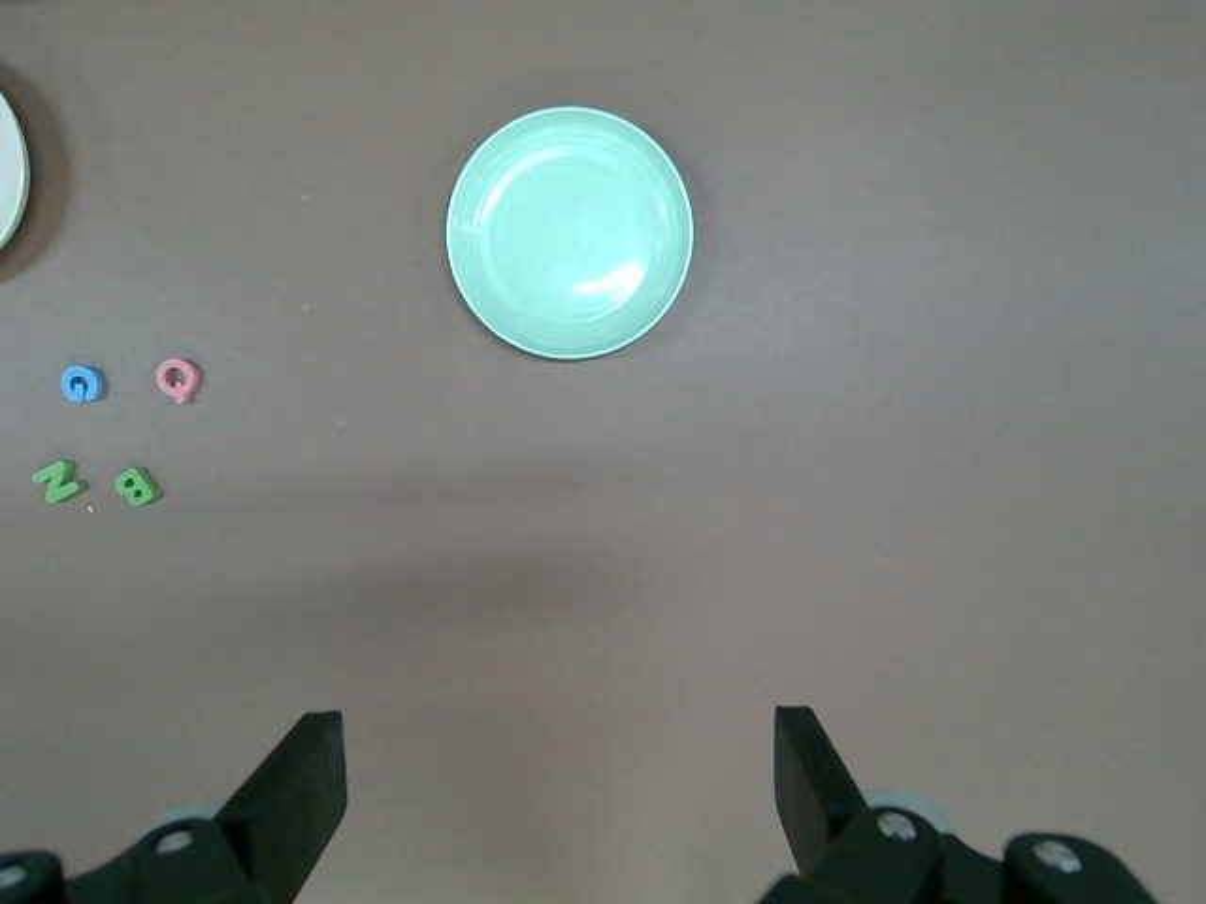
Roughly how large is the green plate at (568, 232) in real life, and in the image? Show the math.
True size ≈ 20.0 cm
Edges: (569, 108), (569, 360)
Size in pixels = 360 - 108 = 252 px
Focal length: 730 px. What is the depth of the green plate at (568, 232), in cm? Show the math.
Distance = focal length × true size / size in pixels = 730 × 20.0 / 252 = 57.9 cm
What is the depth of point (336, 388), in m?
0.62
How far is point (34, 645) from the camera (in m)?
0.66
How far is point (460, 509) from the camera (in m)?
0.63
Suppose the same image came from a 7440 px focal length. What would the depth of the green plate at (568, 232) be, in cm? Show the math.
Distance = focal length × true size / size in pixels = 7440 × 20.0 / 252 = 590.5 cm
